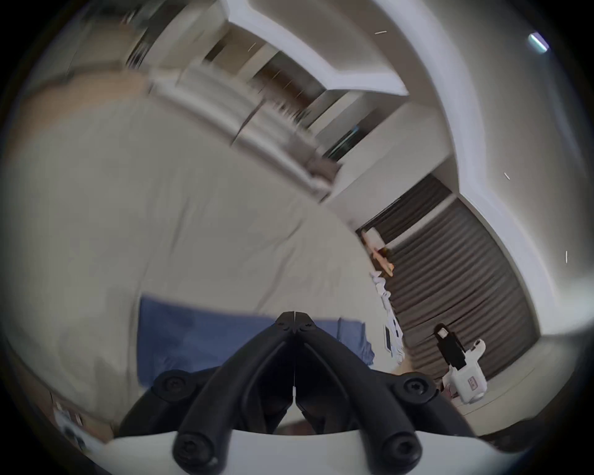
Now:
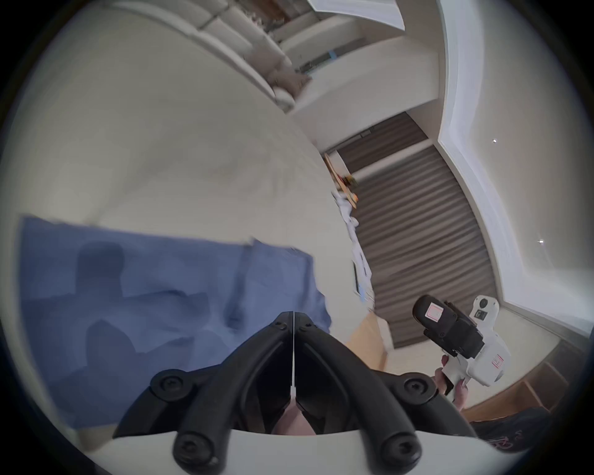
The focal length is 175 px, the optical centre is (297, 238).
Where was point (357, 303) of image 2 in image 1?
[388, 358]
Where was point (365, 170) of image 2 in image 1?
[399, 238]
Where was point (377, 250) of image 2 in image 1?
[416, 312]
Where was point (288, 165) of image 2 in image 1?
[337, 261]
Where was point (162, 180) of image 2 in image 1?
[284, 291]
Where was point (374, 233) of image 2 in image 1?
[411, 297]
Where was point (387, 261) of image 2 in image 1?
[427, 321]
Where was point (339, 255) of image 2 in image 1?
[375, 323]
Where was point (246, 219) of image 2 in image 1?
[320, 307]
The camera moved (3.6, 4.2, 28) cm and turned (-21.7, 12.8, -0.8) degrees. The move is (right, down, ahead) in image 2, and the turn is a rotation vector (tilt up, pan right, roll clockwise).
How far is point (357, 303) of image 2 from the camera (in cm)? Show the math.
Same point in image 1: (388, 358)
Lens distortion: too large to triangulate
Estimated depth ~ 63.1 cm
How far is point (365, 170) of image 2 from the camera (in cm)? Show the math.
Same point in image 1: (399, 238)
Lens distortion: too large to triangulate
Estimated depth ~ 321.4 cm
